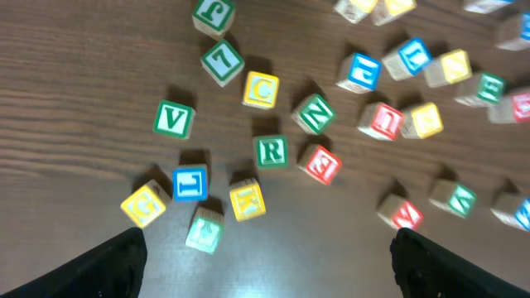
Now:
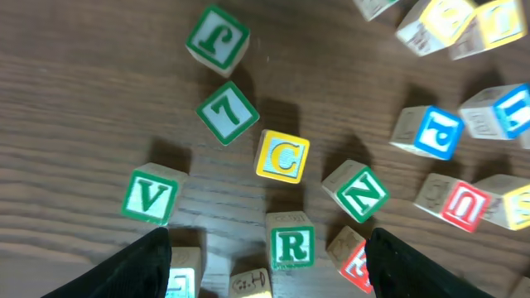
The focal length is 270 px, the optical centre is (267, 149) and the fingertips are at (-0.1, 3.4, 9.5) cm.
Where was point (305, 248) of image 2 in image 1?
[281, 152]
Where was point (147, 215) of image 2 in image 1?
[172, 132]
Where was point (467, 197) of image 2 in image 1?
[388, 115]
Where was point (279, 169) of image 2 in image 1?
[259, 97]
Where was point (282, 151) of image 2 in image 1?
[261, 84]
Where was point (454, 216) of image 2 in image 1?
[380, 128]
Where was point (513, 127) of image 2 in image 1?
[414, 67]
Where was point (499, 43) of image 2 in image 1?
[400, 11]
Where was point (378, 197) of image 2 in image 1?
[327, 115]
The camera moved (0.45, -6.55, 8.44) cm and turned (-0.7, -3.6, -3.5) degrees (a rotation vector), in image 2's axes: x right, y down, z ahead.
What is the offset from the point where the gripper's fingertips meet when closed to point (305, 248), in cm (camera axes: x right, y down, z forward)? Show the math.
Match in image 1: (281, 152)
Lens distortion: small
Corrected for the turn = (281, 152) rotated by (0.7, 3.6, 3.5) degrees = (298, 150)
Disparity in y = 150 - 248 = -98 px
Pixels from centre = 150 - 149 = 1 px
Depth = (focal length * move down - pixels from centre * move ahead) / disparity = (270 * (-6.55) - 1 * 8.44) / (-98) = (-1768.5 - 8.44) / (-98) = -1776.94 / (-98) = 18.1 cm
Right of the camera = (x - centre x) * depth / focal length = (305 - 267) * 18.1 / 270 = 2.5 cm
Down from the camera = (y - centre y) * depth / focal length = (248 - 149) * 18.1 / 270 = 6.6 cm
From the fingertips = (right, down, depth) - fingertips = (2.5, 6.6, 18.1) - (-0.1, 3.4, 9.5) = (2.6, 3.2, 8.6) cm
Would closing now pinch that exact spot? no
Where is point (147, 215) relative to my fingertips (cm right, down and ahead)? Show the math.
Match in image 1: (172, 132)
Lens distortion: small
Corrected for the turn = (172, 132) rotated by (0.7, 3.6, 3.5) degrees = (192, 124)
Disparity in y = 124 - 215 = -91 px
Pixels from centre = 124 - 149 = -25 px
Depth = (focal length * move down - pixels from centre * move ahead) / disparity = (270 * (-6.55) - (-25) * 8.44) / (-91) = (-1768.5 - (-211)) / (-91) = -1557.5 / (-91) = 17.1 cm
Right of the camera = (x - centre x) * depth / focal length = (147 - 267) * 17.1 / 270 = -7.6 cm
Down from the camera = (y - centre y) * depth / focal length = (215 - 149) * 17.1 / 270 = 4.2 cm
From the fingertips = (right, down, depth) - fingertips = (-7.6, 4.2, 17.1) - (-0.1, 3.4, 9.5) = (-7.5, 0.8, 7.6) cm
Would closing now pinch that exact spot? no
